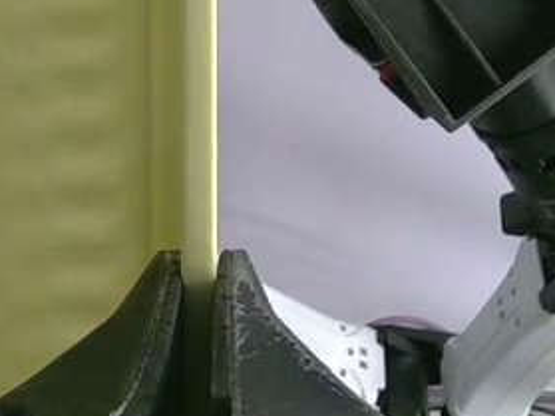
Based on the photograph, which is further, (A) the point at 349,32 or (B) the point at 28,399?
(A) the point at 349,32

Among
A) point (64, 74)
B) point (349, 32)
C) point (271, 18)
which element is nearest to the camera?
point (64, 74)

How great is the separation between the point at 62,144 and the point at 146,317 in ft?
0.28

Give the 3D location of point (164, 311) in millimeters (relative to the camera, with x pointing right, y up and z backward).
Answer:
(-16, -14, -109)

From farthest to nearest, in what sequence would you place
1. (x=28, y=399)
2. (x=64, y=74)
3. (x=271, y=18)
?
(x=271, y=18)
(x=64, y=74)
(x=28, y=399)

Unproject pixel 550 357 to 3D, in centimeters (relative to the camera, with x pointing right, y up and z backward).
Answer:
(16.8, -9.1, -49.4)

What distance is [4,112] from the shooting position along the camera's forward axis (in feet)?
0.58

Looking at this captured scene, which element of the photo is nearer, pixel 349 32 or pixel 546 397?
pixel 349 32

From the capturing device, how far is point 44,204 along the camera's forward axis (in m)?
0.18

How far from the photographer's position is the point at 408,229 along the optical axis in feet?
2.60

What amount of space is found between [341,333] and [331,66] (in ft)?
0.90

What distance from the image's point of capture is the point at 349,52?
0.73 m

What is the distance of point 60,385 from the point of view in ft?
0.27

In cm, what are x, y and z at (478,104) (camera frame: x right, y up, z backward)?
(7.2, 3.7, -27.7)

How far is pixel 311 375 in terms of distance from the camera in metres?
0.09

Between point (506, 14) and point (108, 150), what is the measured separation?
6.36 inches

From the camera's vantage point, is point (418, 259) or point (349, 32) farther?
point (418, 259)

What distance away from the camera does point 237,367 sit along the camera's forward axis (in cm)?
9.0

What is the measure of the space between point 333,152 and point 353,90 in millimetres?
65

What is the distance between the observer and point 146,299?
0.11 m

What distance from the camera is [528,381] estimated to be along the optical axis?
52.6 centimetres

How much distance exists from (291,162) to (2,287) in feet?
1.96

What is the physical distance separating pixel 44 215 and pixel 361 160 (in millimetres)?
605
